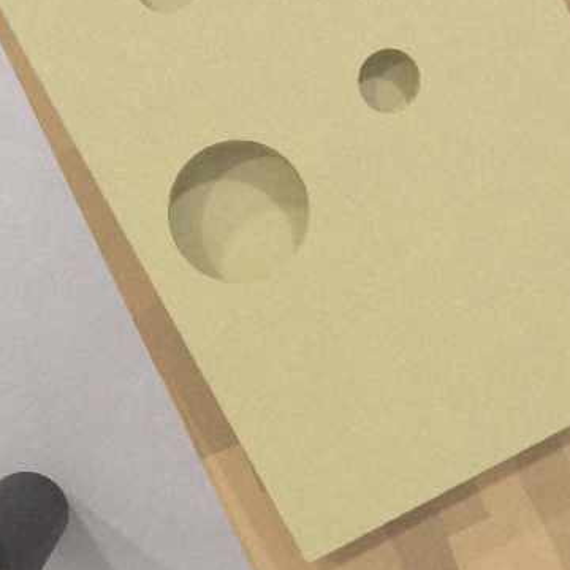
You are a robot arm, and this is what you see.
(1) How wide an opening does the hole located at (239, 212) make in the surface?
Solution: 3.7 cm.
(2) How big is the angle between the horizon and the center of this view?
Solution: 86 degrees.
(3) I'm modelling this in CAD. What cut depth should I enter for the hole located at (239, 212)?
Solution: 1.2 cm.
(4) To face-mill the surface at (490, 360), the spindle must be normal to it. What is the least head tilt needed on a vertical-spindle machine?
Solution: 0 degrees.
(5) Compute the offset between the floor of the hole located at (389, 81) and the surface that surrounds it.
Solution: 0.8 cm.
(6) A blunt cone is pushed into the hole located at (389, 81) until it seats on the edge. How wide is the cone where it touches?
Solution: 1.6 cm.
